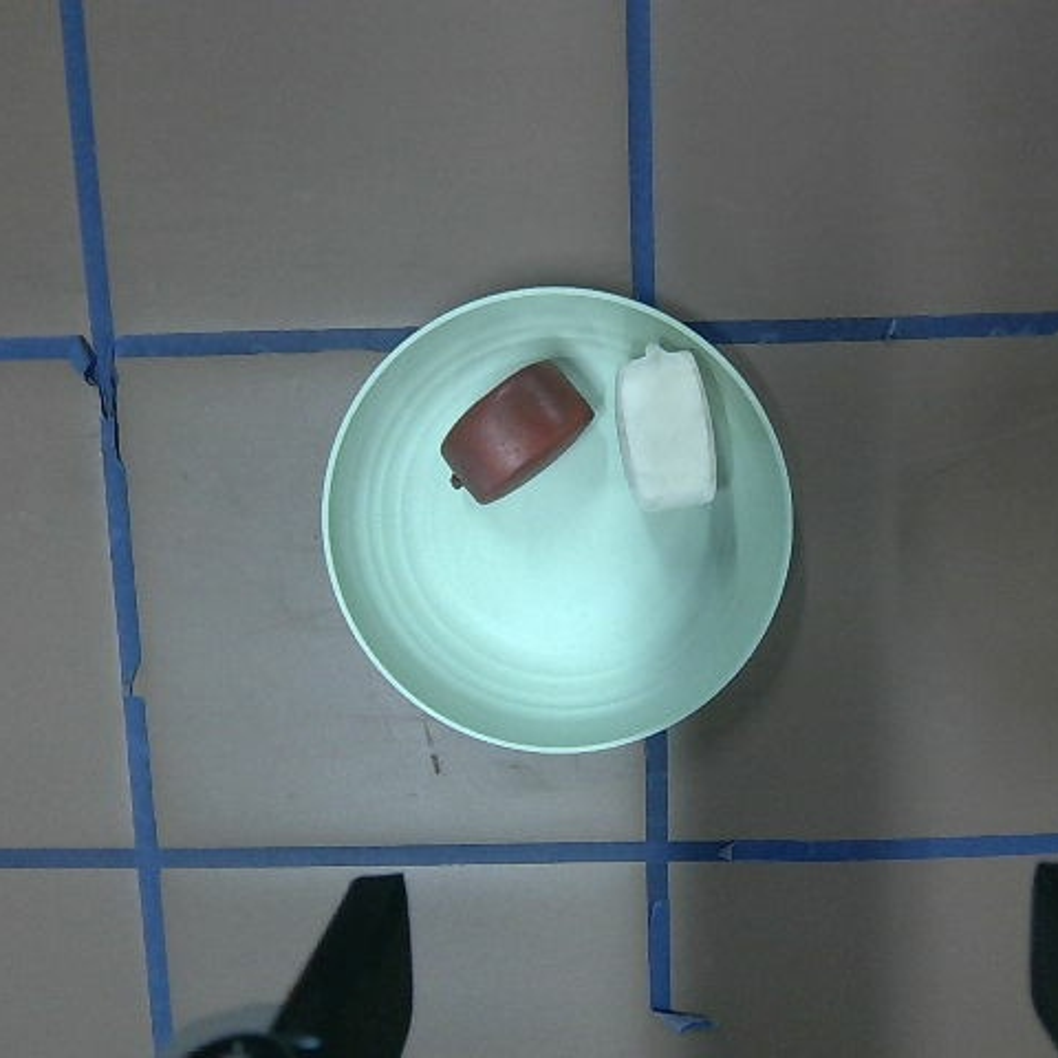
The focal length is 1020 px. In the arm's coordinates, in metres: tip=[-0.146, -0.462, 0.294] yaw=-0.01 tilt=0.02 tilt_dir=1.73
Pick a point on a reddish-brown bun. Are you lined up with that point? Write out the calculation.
Reddish-brown bun: pixel (519, 433)
Where the gripper would land: (669, 600)
Offset right in the image ~ -0.060 m
Offset up in the image ~ 0.076 m
Image right, in the arm's axes = (cos(yaw), sin(yaw)) = (cos(-0.01), sin(-0.01)) = (1.000, -0.010)
Image up, in the arm's axes = (-sin(yaw), cos(yaw)) = (0.010, 1.000)
Move = offset right * image right + offset up * image up = -0.060 * (1.000, -0.010) + 0.076 * (0.010, 1.000) = (-0.059, 0.077) m
Target = tip + move = (-0.146, -0.462) + (-0.059, 0.077) = (-0.205, -0.385) m
Length of the move = sqrt((-0.059)**2 + 0.077**2) = 0.097 m
Lined up (within 0.02 m)? 0.097 >= 0.02, so no
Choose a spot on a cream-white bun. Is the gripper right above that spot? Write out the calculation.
Cream-white bun: pixel (666, 426)
Where the gripper would land: (669, 600)
Offset right in the image ~ -0.001 m
Offset up in the image ~ 0.077 m
Image right, in the arm's axes = (cos(yaw), sin(yaw)) = (cos(-0.01), sin(-0.01)) = (1.000, -0.010)
Image up, in the arm's axes = (-sin(yaw), cos(yaw)) = (0.010, 1.000)
Move = offset right * image right + offset up * image up = -0.001 * (1.000, -0.010) + 0.077 * (0.010, 1.000) = (0.000, 0.077) m
Target = tip + move = (-0.146, -0.462) + (0.000, 0.077) = (-0.146, -0.385) m
Length of the move = sqrt(0.000**2 + 0.077**2) = 0.077 m
Lined up (within 0.02 m)? 0.077 >= 0.02, so no
